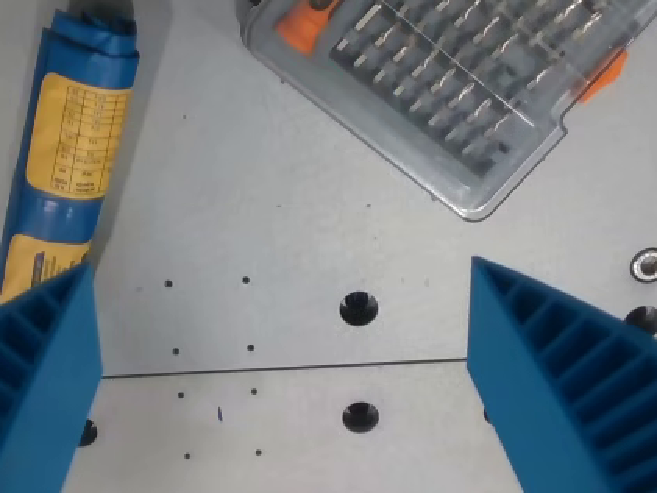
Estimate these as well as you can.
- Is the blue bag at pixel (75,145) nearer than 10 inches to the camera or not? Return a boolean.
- False
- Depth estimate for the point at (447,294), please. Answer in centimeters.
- 44.8 centimeters.
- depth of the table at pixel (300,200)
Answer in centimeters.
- 42.4 centimeters.
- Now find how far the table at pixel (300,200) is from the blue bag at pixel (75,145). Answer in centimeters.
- 10.2 centimeters.
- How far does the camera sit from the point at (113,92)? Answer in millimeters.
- 369 millimeters.
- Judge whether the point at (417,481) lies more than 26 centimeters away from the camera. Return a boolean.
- True
